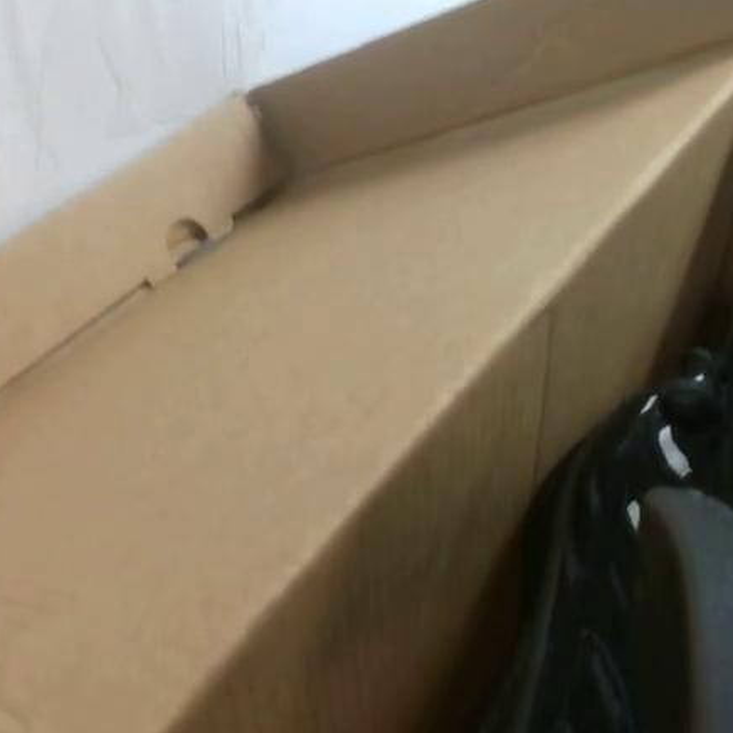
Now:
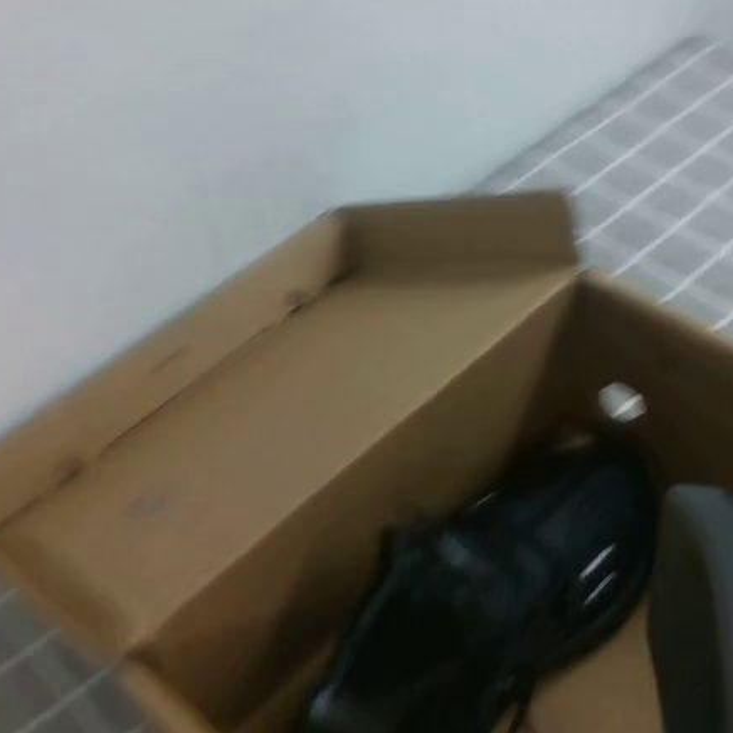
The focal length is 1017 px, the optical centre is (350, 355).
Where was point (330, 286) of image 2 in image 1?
[245, 216]
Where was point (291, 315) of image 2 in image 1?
[182, 266]
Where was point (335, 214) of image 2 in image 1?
[242, 95]
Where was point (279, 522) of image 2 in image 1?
[293, 594]
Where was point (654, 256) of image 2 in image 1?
hidden
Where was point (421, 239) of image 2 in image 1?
[407, 99]
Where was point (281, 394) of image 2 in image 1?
[203, 353]
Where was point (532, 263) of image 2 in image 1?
[650, 73]
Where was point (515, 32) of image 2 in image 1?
out of view
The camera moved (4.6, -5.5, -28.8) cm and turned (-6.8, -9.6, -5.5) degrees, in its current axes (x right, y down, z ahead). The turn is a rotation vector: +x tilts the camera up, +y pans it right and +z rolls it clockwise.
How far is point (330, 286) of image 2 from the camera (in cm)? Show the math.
Same point in image 1: (245, 216)
Lens distortion: small
Without the rotation = (245, 216) rotated by (6.8, 9.6, 5.5) degrees = (435, 89)
Disparity in y = 89 − 286 = -197 px
Pixels from centre = 89 − 355 = -266 px
Depth = (focal length × move down − pixels from centre × move ahead) ÷ disparity = (1017 × (-5.5) − (-266) × (-28.8)) ÷ (-197) = (-5593.5 − 7660.8) ÷ (-197) = -13254.3 ÷ (-197) = 67.3 cm
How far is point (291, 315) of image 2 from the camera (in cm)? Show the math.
Same point in image 1: (182, 266)
Lens distortion: small
Without the rotation = (182, 266) rotated by (6.8, 9.6, 5.5) degrees = (368, 137)
Disparity in y = 137 − 315 = -178 px
Pixels from centre = 137 − 355 = -218 px
Depth = (focal length × move down − pixels from centre × move ahead) ÷ disparity = (1017 × (-5.5) − (-218) × (-28.8)) ÷ (-178) = (-5593.5 − 6278.4) ÷ (-178) = -11871.9 ÷ (-178) = 66.7 cm
